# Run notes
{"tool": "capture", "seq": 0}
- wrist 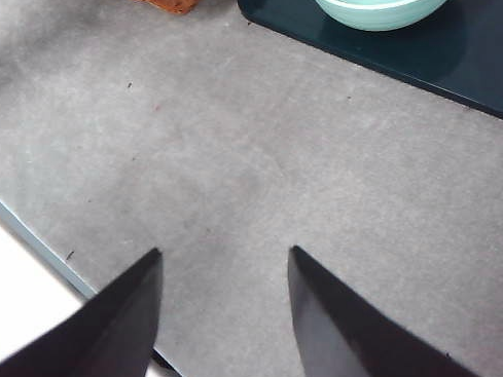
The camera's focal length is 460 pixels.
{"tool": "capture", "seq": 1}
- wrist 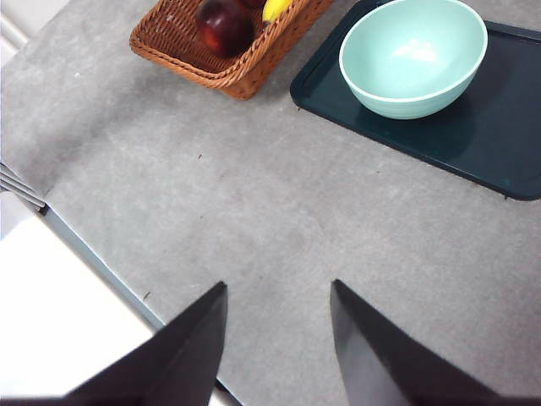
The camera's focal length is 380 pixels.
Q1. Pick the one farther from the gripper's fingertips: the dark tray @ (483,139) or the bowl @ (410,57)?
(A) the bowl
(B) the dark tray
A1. A

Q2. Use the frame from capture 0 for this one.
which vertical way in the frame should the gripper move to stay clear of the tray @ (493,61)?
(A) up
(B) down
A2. B

